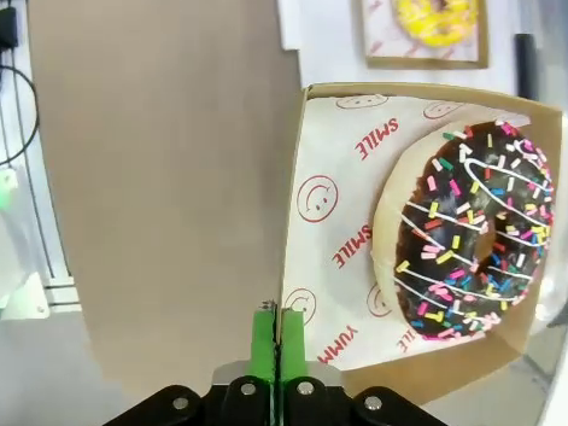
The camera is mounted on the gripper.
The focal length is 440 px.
<question>How much distance separates the camera from point (198,103)?
A. 33.3 in
B. 16.8 in</question>
<answer>B. 16.8 in</answer>
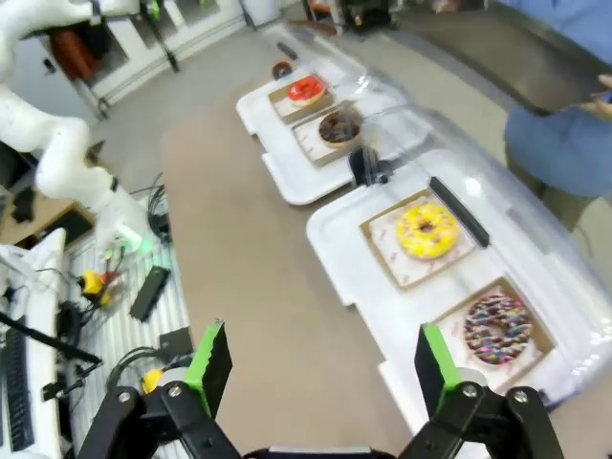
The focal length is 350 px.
<question>How much distance separates the camera from point (224,61)?
A. 118.6 in
B. 67.9 in</question>
<answer>A. 118.6 in</answer>
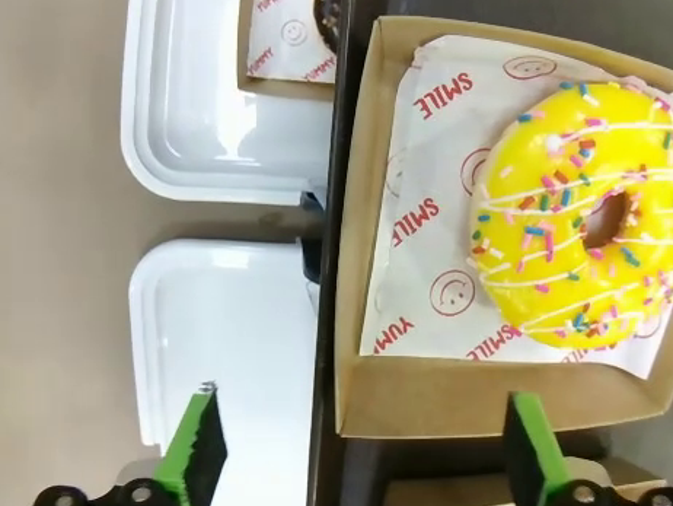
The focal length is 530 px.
<question>How much distance separates the camera from point (542,457)?
A. 2.6 in
B. 4.3 in</question>
<answer>B. 4.3 in</answer>
